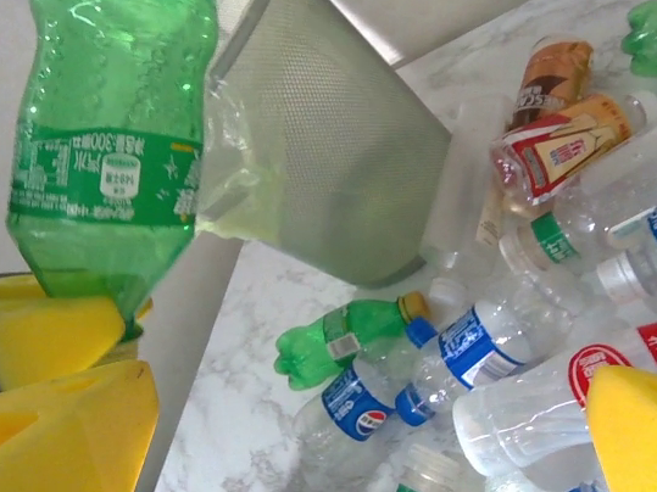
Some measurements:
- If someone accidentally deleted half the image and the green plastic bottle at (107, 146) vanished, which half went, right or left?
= left
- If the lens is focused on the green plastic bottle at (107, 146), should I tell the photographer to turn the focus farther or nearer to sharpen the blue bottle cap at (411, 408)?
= farther
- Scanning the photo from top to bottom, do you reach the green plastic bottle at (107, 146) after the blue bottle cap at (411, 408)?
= no
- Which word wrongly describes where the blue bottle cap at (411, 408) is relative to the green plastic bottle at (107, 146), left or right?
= left
